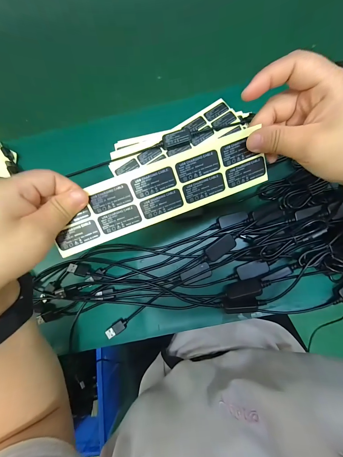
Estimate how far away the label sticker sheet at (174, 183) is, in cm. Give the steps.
Edge pixels: (57, 239), (265, 161)
Actual size ≈ 19.9 cm
Apparent size = √((265 - 57)² + (239 - 161)²) = 222 px
Focal length ≈ 210 px
Distance = focal length · actual size / apparent size = 210 · 19.9 / 222 = 18.8 cm
